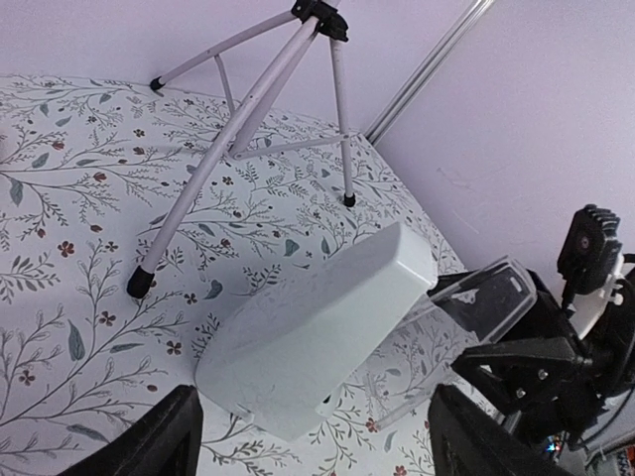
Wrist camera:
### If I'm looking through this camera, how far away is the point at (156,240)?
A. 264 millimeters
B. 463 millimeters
A

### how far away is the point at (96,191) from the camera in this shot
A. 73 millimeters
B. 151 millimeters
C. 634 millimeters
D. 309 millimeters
D

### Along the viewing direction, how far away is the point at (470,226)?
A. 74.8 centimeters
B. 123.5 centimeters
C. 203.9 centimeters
A

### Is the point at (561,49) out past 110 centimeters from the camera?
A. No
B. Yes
A

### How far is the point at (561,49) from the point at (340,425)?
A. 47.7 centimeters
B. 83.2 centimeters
B

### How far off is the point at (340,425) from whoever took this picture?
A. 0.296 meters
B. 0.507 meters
A

